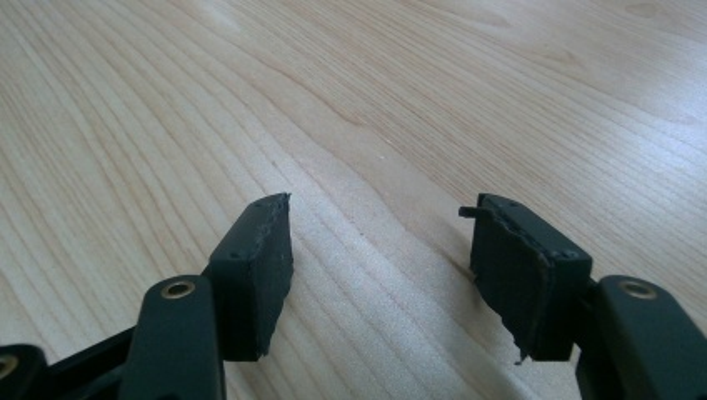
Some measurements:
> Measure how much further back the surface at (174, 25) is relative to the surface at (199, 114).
2.9 cm
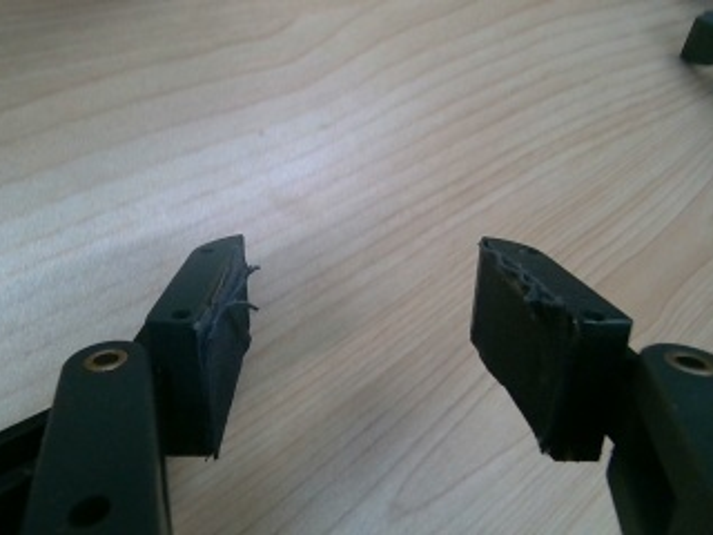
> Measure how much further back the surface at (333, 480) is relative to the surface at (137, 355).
4.6 cm
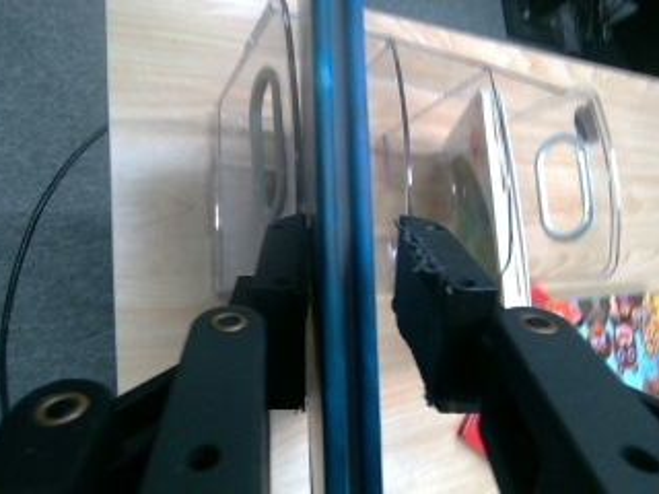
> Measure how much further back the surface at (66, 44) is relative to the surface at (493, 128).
59.0 cm
